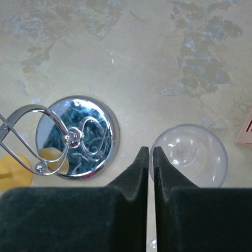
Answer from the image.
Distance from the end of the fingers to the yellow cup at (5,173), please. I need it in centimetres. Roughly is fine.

33

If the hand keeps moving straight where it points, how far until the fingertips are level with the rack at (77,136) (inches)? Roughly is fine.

5

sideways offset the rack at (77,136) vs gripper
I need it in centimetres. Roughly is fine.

left by 12

